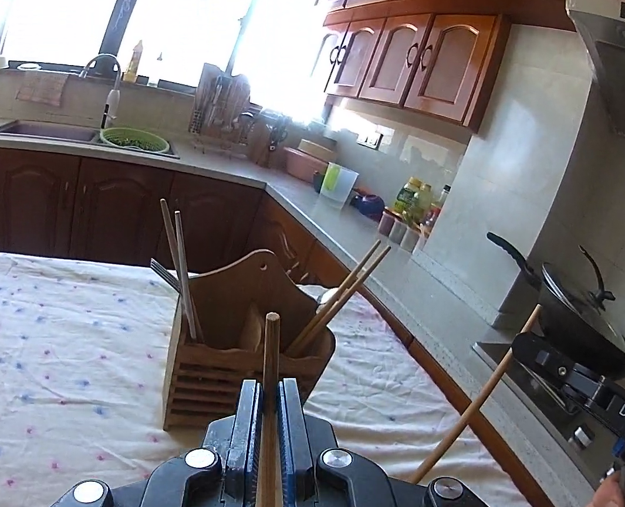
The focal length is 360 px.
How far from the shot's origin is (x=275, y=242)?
4.122 feet

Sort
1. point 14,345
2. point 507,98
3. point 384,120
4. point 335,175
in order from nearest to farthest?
point 14,345, point 507,98, point 335,175, point 384,120

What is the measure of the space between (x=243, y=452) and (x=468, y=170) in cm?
109.4

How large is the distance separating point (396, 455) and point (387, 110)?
139.9cm

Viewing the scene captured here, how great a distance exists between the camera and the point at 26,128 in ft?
3.820

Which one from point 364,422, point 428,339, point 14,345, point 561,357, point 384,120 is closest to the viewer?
point 561,357

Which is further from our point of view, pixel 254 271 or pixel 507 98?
pixel 507 98

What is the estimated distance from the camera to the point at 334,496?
0.064 m

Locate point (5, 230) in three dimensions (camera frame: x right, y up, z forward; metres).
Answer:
(-1.116, 0.129, 0.985)

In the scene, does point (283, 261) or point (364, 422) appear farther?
point (283, 261)

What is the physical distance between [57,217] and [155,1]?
1.270m

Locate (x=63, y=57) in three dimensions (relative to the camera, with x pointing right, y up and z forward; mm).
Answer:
(-1221, 1079, 1346)

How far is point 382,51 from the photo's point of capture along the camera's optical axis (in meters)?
1.315

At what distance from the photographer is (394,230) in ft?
4.137

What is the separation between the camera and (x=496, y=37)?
0.859 m

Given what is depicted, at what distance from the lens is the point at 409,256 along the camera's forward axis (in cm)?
115.7

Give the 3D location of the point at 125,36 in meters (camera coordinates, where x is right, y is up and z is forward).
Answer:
(-0.903, 1.167, 1.450)

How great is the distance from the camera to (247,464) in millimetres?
69

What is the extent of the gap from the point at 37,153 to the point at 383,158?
1.460 metres

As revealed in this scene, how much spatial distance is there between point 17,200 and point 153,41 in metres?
1.094

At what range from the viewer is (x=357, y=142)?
6.194 ft

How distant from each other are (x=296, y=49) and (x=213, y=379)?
2054 millimetres

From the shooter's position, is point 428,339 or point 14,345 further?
point 428,339
